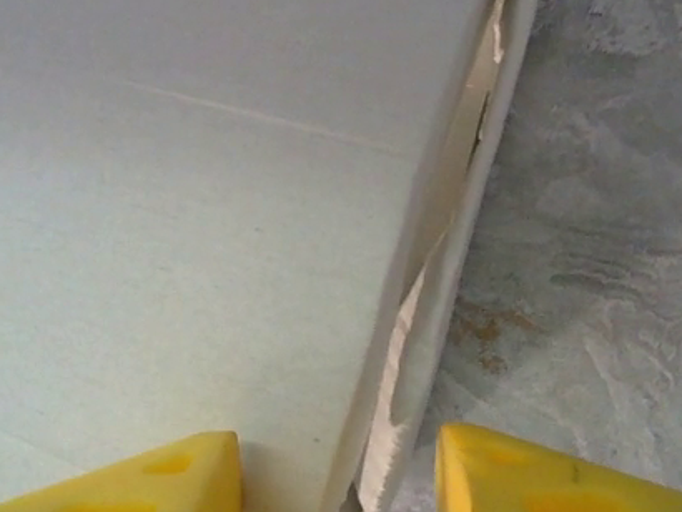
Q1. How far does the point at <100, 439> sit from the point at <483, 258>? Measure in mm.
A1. about 83mm

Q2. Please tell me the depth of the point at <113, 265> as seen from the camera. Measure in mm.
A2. about 117mm

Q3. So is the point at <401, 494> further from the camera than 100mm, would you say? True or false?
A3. true

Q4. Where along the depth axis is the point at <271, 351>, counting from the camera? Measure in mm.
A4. about 107mm

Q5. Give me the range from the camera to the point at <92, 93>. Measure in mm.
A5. about 122mm

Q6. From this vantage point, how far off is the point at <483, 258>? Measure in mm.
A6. about 139mm

